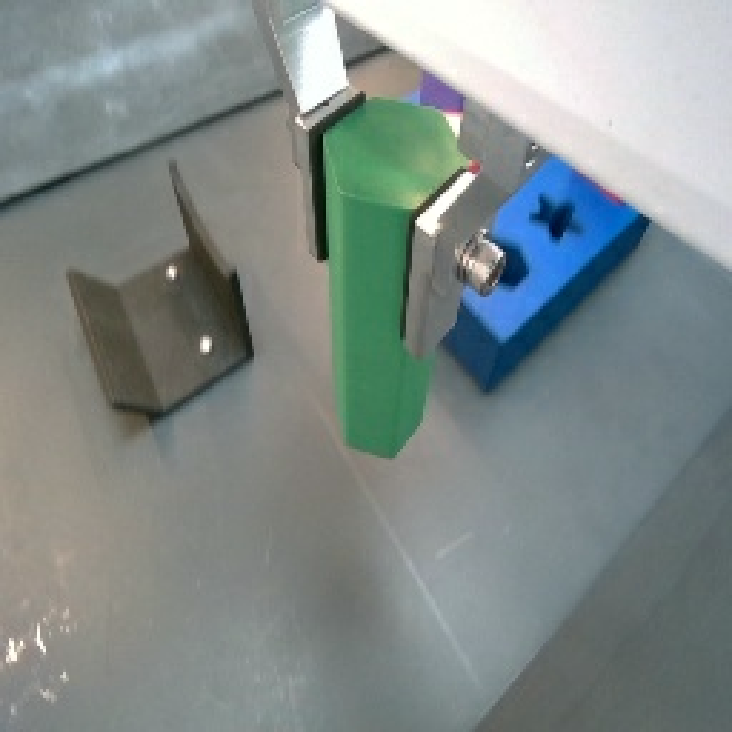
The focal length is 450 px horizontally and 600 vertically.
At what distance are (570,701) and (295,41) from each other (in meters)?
0.260

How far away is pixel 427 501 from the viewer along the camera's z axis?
0.314 metres

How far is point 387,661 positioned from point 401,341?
0.189 metres

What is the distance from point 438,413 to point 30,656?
292 mm

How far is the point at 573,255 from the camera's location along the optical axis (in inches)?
14.09

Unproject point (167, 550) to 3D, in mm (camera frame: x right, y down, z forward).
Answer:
(-127, 93, 296)

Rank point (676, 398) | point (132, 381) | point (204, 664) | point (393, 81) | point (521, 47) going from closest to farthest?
point (521, 47), point (204, 664), point (132, 381), point (676, 398), point (393, 81)

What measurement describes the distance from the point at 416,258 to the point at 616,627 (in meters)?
0.231

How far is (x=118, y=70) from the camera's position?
485 mm

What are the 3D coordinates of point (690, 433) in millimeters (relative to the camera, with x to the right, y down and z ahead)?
(258, 39, 342)

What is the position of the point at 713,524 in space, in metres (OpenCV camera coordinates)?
(0.220, 0.074, 0.273)

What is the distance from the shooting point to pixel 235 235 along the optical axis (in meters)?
0.438

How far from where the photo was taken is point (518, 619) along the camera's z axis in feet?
0.915

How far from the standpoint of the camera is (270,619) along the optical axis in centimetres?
27.7

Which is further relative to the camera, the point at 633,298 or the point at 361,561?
the point at 633,298

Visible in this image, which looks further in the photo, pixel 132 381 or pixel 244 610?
pixel 132 381

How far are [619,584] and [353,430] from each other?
0.206m

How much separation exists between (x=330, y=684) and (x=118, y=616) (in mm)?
136

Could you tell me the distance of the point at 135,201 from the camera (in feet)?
1.513

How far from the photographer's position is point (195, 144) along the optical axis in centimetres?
50.9

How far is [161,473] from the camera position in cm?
32.1

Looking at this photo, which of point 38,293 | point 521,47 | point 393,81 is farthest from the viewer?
point 393,81

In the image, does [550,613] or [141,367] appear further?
[141,367]
